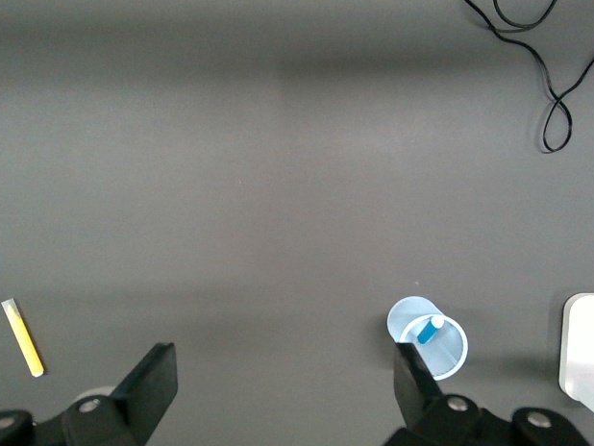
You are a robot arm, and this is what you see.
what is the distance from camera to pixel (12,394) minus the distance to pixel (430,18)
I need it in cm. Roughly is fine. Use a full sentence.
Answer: In this image, pixel (12,394) is behind pixel (430,18) by roughly 9 cm.
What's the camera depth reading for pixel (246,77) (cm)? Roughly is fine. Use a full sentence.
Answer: The z-distance from the camera to pixel (246,77) is 54 cm.
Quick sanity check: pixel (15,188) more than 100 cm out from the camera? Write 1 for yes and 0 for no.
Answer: 0
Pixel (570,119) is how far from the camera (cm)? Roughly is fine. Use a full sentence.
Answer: The estimated depth of pixel (570,119) from the camera is 53 cm.
